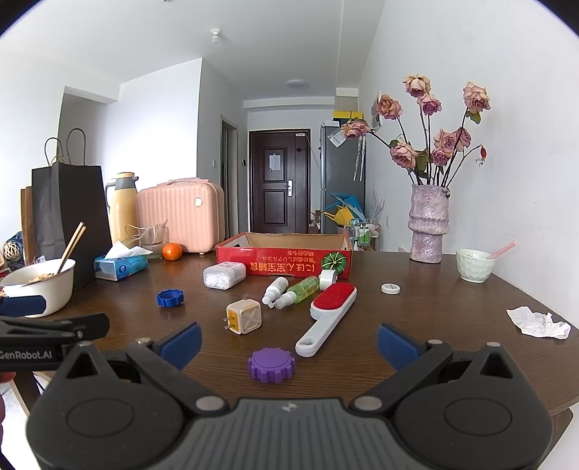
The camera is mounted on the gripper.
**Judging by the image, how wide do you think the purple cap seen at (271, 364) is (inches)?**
2.1 in

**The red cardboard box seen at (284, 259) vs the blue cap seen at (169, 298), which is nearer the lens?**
the blue cap

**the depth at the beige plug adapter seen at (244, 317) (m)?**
0.377 m

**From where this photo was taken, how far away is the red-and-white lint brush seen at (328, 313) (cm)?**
40.1 cm

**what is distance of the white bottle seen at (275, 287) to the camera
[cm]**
50.0 cm

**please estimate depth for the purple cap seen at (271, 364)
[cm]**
28.6 cm

